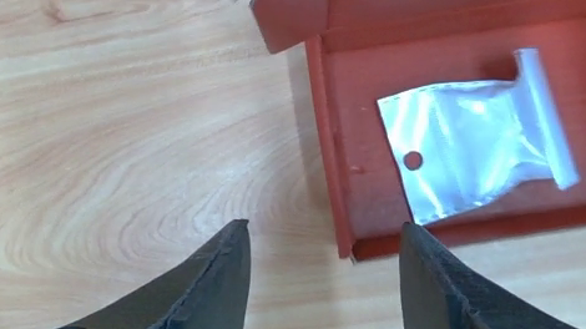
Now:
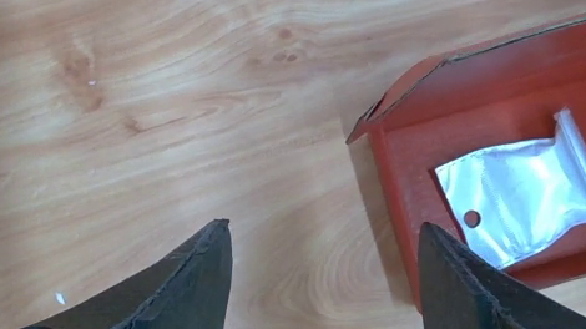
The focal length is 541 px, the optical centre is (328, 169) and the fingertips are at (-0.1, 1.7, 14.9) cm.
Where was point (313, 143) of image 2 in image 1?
[250, 57]
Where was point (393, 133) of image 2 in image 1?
[337, 56]
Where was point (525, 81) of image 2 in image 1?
[493, 9]
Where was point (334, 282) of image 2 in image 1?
[255, 211]
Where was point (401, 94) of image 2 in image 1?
out of view
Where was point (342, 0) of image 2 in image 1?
out of view
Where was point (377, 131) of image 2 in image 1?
[313, 47]
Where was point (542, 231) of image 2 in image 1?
[489, 183]
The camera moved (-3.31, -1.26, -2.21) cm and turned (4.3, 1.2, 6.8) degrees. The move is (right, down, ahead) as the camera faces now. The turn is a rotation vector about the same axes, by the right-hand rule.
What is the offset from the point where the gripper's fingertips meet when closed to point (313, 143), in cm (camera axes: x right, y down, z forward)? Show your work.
Match in image 1: (250, 57)
Lens distortion: small
Corrected for the turn = (250, 57) rotated by (-4.3, -1.2, -6.8) degrees = (229, 109)
Shift in x = 229 − 313 = -84 px
Pixels from centre = 229 − 328 = -99 px
Depth = (focal length × move right − pixels from centre × move ahead) ÷ shift = (541 × (-3.31) − (-99) × (-2.21)) ÷ (-84) = (-1790.71 − 218.79) ÷ (-84) = -2009.5 ÷ (-84) = 23.9 cm
Right of the camera = (x − centre x) × depth ÷ focal length = (313 − 328) × 23.9 ÷ 541 = -0.7 cm
Down from the camera = (y − centre y) × depth ÷ focal length = (143 − 169) × 23.9 ÷ 541 = -1.1 cm
From the fingertips = (right, down, depth) − fingertips = (-0.7, -1.1, 23.9) − (-0.1, 1.7, 14.9) = (-0.6, -2.8, 9.0) cm
Would the fingertips close on that exact spot? no
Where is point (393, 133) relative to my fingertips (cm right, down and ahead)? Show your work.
Match in image 1: (337, 56)
Lens distortion: small
Corrected for the turn = (337, 56) rotated by (-4.3, -1.2, -6.8) degrees = (315, 98)
Shift in x = 315 − 393 = -78 px
Pixels from centre = 315 − 328 = -13 px
Depth = (focal length × move right − pixels from centre × move ahead) ÷ shift = (541 × (-3.31) − (-13) × (-2.21)) ÷ (-78) = (-1790.71 − 28.73) ÷ (-78) = -1819.44 ÷ (-78) = 23.3 cm
Right of the camera = (x − centre x) × depth ÷ focal length = (393 − 328) × 23.3 ÷ 541 = 2.8 cm
Down from the camera = (y − centre y) × depth ÷ focal length = (133 − 169) × 23.3 ÷ 541 = -1.6 cm
From the fingertips = (right, down, depth) − fingertips = (2.8, -1.6, 23.3) − (-0.1, 1.7, 14.9) = (2.9, -3.3, 8.4) cm
Would the fingertips close on that exact spot? no
